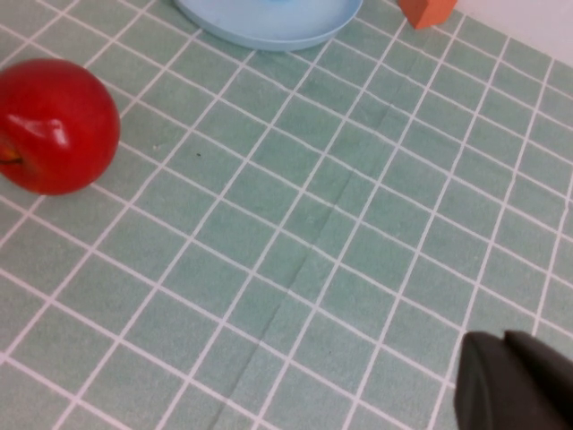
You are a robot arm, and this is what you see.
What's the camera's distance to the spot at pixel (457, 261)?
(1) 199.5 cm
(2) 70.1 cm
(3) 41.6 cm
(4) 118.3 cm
3

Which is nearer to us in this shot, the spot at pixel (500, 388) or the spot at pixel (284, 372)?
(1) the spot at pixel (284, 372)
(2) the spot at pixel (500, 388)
2

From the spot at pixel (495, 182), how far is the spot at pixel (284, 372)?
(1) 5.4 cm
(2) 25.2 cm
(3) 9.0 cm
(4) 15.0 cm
2

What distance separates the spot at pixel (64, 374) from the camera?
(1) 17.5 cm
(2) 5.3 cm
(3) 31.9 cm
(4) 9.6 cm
3

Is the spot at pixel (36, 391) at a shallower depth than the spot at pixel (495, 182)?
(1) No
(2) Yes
2

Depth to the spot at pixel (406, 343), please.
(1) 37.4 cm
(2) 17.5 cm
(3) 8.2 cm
1

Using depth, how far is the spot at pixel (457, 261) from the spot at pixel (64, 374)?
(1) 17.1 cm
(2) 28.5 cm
2

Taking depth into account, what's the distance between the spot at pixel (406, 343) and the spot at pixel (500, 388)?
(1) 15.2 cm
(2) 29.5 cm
2

